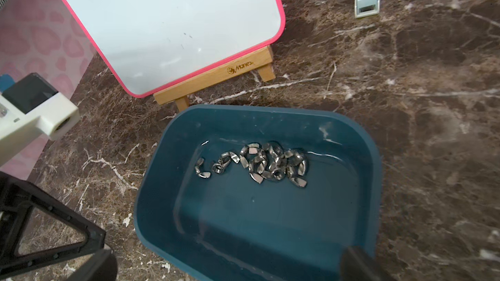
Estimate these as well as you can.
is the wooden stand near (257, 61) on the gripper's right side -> Yes
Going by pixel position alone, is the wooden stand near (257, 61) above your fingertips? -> Yes.
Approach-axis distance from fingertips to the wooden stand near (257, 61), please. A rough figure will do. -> Looks like 0.25 meters.
